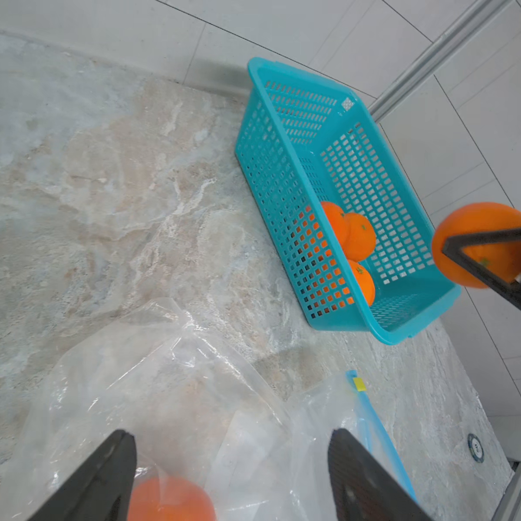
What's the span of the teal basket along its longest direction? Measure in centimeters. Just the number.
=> 35.1
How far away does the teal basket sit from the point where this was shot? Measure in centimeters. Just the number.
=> 55.1
